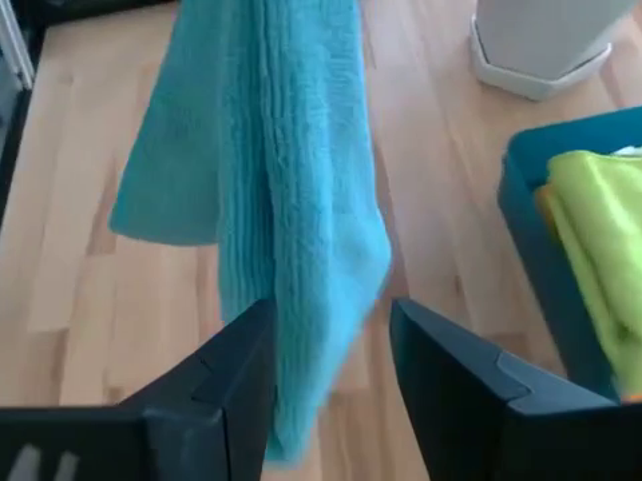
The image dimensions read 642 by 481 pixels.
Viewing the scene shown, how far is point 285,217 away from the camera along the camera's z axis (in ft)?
0.391

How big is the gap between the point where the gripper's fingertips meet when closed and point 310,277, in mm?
15

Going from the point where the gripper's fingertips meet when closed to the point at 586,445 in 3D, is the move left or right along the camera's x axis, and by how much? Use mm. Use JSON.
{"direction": "right", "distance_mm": 24}

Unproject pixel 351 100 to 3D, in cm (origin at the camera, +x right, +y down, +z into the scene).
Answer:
(0.9, -4.4, 13.7)

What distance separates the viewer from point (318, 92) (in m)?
0.125

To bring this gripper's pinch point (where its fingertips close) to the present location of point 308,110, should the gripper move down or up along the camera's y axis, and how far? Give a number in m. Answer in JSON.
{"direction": "up", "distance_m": 0.055}

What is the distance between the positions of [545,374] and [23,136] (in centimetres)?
58.9

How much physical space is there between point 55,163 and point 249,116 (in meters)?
0.445

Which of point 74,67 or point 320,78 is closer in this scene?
point 320,78

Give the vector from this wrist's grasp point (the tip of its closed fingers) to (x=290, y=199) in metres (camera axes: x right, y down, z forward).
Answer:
(-0.012, -0.030, 0.009)

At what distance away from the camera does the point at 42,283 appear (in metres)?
0.406

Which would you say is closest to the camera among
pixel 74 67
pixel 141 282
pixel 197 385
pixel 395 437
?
pixel 197 385

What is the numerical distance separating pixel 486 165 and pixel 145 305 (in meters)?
0.346

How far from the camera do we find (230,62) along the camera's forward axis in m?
0.123

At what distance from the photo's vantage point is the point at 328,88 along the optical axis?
131mm

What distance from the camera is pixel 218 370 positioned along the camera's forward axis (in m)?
0.066

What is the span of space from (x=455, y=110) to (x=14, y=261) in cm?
47.7

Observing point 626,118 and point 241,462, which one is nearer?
point 241,462

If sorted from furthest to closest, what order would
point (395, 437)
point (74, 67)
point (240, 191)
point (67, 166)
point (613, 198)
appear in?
point (74, 67) > point (67, 166) > point (395, 437) > point (613, 198) > point (240, 191)

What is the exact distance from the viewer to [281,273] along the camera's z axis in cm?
12.1

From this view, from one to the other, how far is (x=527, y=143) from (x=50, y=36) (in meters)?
0.601

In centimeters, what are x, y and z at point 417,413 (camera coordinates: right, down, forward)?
(1.9, 3.5, 8.8)

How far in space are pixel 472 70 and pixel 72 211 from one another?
0.448 m

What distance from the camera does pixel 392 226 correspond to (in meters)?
0.402

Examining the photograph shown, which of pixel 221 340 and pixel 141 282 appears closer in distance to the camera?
pixel 221 340

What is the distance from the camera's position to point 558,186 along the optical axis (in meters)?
0.299

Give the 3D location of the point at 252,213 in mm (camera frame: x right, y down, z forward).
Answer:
(-20, -8, 125)
